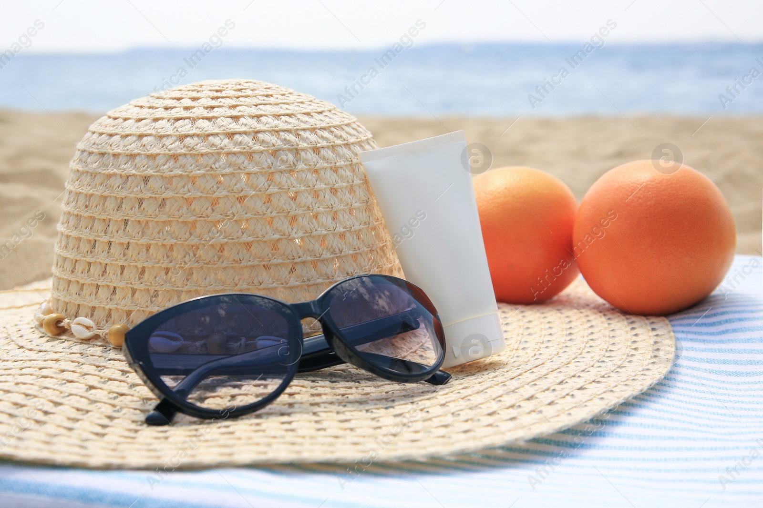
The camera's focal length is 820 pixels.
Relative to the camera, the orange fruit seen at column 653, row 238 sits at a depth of 48.0 centimetres.
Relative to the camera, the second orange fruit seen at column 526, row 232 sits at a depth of 51.7 centimetres.
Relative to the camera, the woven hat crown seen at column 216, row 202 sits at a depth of 40.2 centimetres.
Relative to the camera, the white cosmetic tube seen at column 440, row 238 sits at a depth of 41.3 centimetres.
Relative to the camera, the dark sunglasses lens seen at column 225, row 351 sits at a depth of 37.0 centimetres.
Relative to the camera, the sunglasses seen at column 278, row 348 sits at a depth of 37.2 centimetres.
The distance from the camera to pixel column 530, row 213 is 52.0 centimetres.
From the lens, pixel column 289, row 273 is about 41.3 centimetres away.
